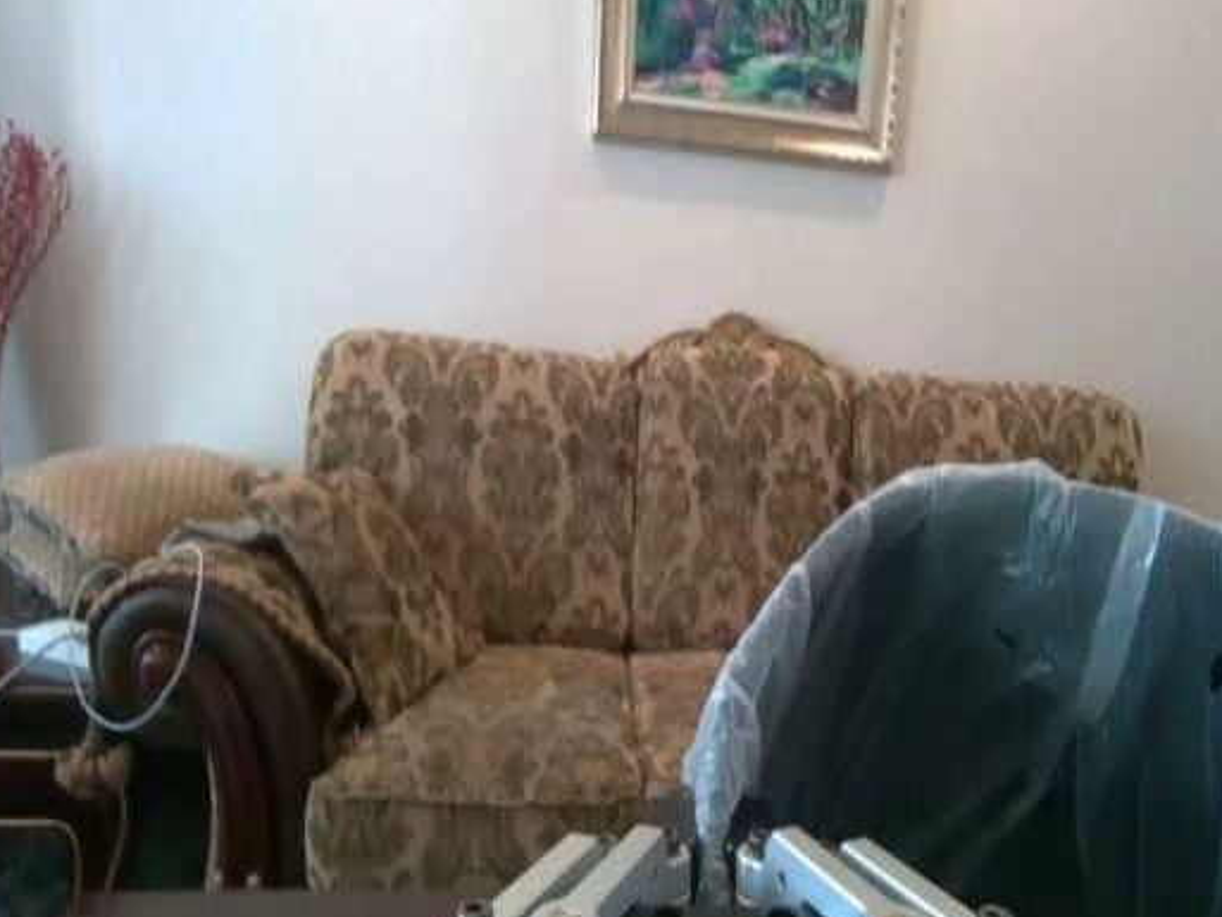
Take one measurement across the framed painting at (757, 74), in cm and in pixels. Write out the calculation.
True size ≈ 79.1 cm
Edges: (599, 71), (897, 77)
Size in the image = √((897 − 599)² + (77 − 71)²) = 298 px
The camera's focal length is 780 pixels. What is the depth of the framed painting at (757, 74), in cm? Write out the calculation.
Depth = focal length × true size / size in the image = 780 × 79.1 / 298 = 207.0 cm
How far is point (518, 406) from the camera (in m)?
1.792
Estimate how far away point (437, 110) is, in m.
1.975
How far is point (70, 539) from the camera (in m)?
1.474
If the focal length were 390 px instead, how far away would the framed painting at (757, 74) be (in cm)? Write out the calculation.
Depth = focal length × true size / size in the image = 390 × 79.1 / 298 = 103.5 cm
